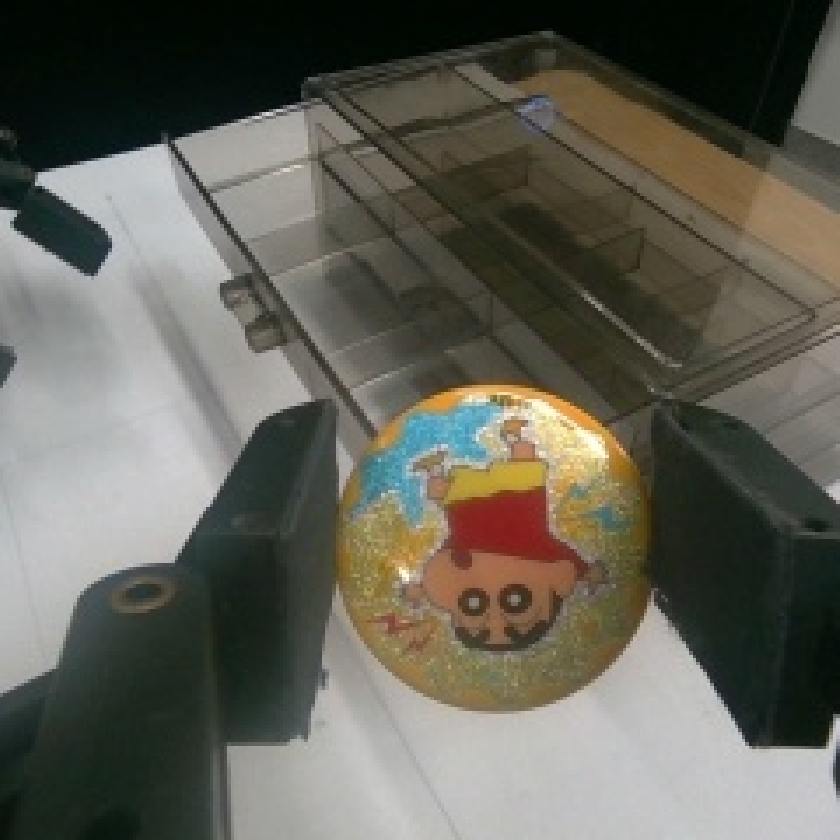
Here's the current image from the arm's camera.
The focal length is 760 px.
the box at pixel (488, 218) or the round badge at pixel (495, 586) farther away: box
